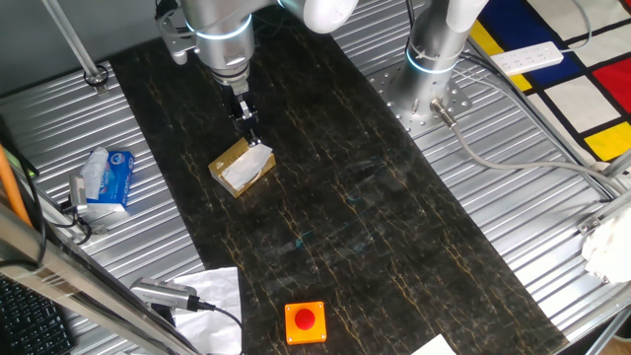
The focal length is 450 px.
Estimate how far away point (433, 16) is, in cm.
96.1
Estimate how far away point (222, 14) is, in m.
0.643
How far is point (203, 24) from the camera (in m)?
0.656
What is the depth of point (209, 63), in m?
0.736
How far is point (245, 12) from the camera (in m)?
0.677
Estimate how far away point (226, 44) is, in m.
0.698
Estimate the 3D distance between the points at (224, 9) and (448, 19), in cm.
50.7
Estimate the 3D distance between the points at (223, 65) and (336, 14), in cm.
20.8
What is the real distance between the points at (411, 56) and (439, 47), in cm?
8.9
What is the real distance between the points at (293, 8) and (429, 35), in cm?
46.1
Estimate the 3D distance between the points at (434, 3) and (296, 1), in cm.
42.9
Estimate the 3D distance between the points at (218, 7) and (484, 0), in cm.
56.9
